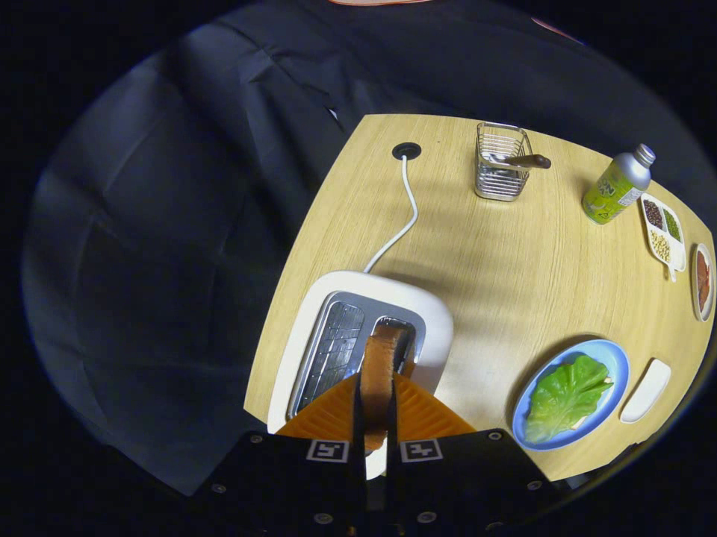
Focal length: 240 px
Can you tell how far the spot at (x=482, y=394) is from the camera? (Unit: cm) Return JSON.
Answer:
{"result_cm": 26.3}
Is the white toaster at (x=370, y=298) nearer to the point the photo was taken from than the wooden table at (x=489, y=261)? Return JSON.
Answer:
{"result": true}
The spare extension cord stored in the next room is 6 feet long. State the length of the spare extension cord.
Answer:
The spare extension cord is 6 feet long.
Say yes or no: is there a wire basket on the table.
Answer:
Yes, there is a small metal wire basket on the table.
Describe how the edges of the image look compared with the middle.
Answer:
The edges are dark and curved like a fisheye view, while the middle is brightly lit.
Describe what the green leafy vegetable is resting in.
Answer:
The green leafy vegetable is resting in a blue oval dish.
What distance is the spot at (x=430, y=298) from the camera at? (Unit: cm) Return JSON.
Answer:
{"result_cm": 17.5}
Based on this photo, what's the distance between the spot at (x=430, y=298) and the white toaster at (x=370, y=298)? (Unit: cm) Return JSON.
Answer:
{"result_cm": 4.8}
